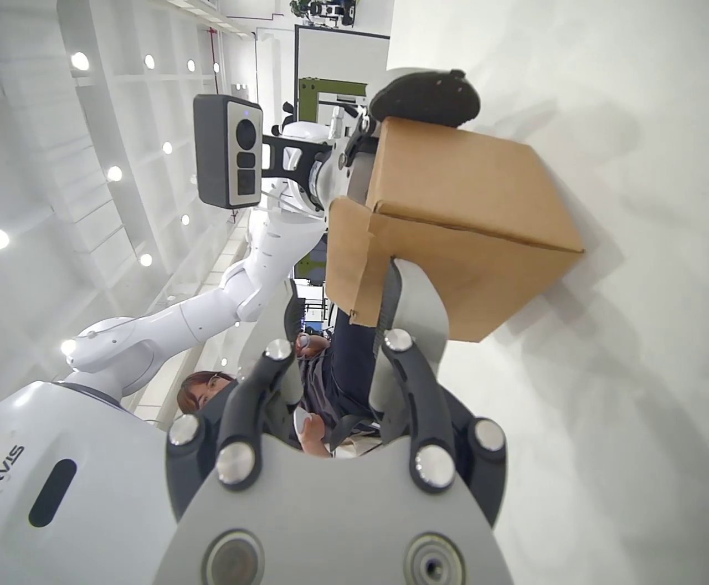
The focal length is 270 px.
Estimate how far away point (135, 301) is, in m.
4.852
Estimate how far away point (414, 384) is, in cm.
7.1
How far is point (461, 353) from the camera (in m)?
0.203
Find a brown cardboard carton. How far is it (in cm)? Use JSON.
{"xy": [468, 206], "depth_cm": 9.8}
